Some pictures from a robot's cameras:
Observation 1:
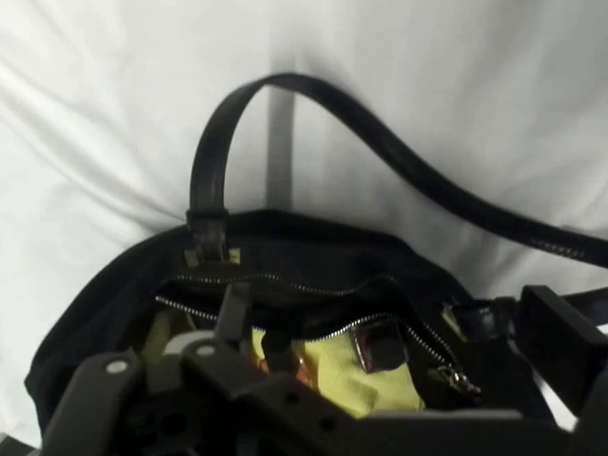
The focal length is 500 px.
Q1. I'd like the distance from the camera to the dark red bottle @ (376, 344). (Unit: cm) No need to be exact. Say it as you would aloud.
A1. twenty-nine centimetres

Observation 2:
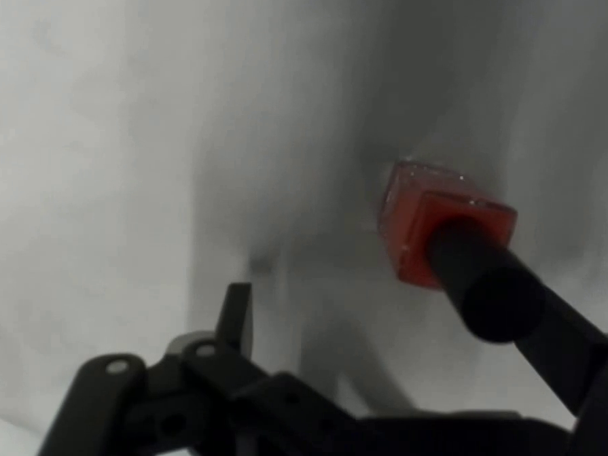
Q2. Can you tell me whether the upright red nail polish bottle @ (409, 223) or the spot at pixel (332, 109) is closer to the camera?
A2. the upright red nail polish bottle @ (409, 223)

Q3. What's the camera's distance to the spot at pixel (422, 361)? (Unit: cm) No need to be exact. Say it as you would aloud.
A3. nineteen centimetres

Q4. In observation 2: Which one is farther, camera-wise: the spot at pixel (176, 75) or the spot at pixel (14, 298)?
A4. the spot at pixel (14, 298)

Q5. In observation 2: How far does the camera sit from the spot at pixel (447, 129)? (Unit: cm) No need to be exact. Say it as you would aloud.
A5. seventeen centimetres

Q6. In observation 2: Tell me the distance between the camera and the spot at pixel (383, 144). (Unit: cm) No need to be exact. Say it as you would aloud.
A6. seventeen centimetres

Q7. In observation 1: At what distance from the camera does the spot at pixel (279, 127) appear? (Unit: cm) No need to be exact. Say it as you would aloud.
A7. thirty centimetres

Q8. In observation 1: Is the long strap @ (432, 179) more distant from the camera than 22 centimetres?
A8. yes

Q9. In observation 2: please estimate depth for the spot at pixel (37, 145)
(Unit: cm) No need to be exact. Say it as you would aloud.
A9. seventeen centimetres

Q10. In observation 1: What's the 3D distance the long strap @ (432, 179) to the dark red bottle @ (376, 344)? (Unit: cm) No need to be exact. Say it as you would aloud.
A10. ten centimetres

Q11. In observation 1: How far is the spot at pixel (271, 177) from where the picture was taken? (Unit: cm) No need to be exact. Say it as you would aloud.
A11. thirty-two centimetres

